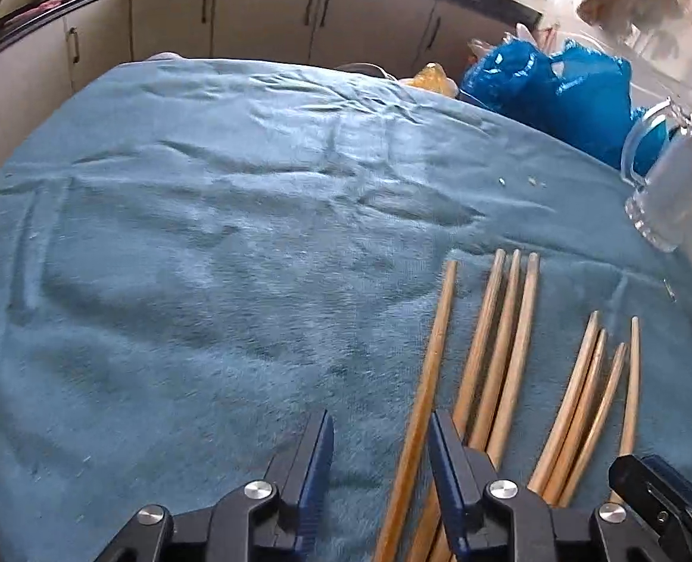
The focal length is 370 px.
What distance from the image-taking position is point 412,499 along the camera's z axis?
4.61 inches

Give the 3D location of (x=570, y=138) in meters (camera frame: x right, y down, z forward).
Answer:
(0.356, -0.247, 0.485)

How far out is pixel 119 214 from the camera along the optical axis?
0.178 meters

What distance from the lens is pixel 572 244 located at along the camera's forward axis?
234 millimetres

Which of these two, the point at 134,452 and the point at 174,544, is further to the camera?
the point at 134,452

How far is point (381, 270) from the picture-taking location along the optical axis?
18.3 cm

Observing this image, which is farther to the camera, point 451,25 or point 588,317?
point 451,25

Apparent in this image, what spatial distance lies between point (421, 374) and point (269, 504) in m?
0.096

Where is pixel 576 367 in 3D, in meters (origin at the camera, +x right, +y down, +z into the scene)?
(0.123, 0.044, 0.164)

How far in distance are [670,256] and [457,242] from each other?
290mm

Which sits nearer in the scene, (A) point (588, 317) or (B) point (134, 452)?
(B) point (134, 452)

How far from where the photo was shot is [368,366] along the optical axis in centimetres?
14.9

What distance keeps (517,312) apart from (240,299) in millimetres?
139

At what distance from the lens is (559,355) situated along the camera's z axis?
170 millimetres

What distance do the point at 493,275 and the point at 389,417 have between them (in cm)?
10.2

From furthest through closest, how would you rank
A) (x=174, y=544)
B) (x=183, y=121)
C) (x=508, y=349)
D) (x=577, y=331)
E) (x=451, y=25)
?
(x=451, y=25) → (x=183, y=121) → (x=577, y=331) → (x=508, y=349) → (x=174, y=544)

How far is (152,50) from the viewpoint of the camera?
1063 mm

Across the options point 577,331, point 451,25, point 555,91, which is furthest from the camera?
point 451,25

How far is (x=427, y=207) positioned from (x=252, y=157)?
0.116 m

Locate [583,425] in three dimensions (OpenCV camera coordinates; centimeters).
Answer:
(11.6, 6.8, 14.1)

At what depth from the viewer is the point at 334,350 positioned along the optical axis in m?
0.151

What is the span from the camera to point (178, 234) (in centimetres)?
17.6

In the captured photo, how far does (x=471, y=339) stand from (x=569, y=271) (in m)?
0.108
